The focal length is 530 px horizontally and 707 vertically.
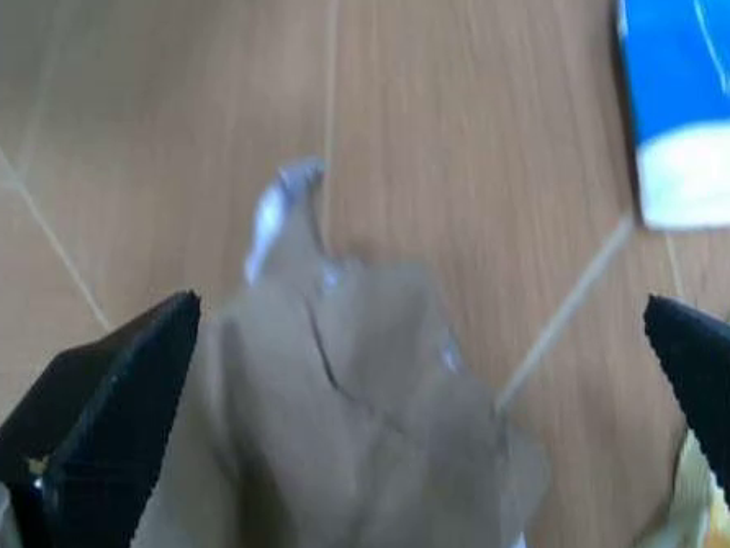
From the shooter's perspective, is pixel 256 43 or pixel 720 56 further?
pixel 256 43

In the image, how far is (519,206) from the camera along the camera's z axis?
0.797 feet

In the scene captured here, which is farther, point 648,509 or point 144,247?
point 144,247

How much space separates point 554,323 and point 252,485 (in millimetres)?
134

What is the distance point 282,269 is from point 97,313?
8.4cm

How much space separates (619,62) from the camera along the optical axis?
269mm

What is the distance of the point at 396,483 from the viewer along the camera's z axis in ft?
0.666

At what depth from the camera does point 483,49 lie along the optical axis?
27.4 centimetres

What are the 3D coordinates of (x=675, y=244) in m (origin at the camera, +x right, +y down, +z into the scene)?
(0.139, -0.010, 0.234)

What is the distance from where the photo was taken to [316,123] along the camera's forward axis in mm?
262

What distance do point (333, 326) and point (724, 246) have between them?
0.576 feet

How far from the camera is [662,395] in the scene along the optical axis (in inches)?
8.36

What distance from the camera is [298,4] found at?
288 mm

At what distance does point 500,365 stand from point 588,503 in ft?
0.169

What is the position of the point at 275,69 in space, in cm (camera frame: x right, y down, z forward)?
(-4.6, -7.9, 27.4)

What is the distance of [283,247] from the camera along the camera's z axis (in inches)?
8.98

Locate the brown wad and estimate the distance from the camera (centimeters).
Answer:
(346,452), 20.7 centimeters
